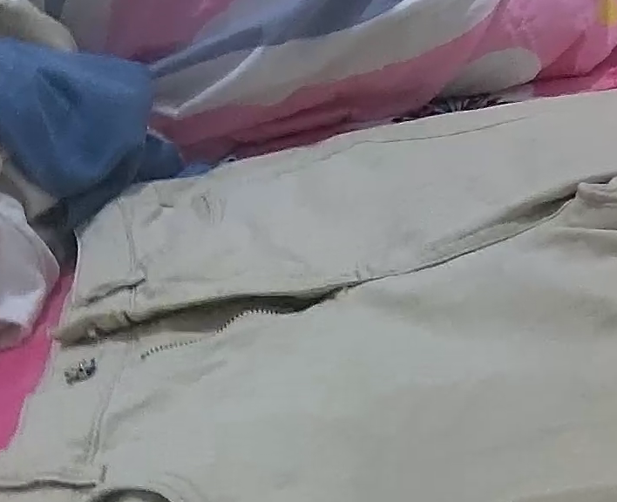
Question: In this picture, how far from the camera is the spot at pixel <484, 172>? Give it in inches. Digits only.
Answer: 16.6

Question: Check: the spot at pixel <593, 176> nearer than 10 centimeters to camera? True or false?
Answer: False.

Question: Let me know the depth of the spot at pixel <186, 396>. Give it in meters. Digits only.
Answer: 0.257

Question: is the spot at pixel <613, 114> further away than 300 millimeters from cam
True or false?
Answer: True.

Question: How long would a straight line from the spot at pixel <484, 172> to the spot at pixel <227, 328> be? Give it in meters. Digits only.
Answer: 0.215

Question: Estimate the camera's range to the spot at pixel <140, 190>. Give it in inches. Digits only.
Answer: 19.6

